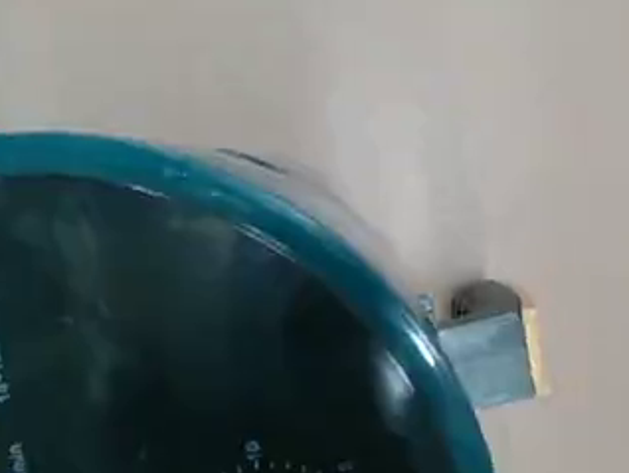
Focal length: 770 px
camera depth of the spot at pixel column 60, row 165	160 millimetres
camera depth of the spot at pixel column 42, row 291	166 millimetres
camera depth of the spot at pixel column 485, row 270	428 millimetres
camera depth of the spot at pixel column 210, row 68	433 millimetres
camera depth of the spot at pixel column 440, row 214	429 millimetres
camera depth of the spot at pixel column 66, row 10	436 millimetres
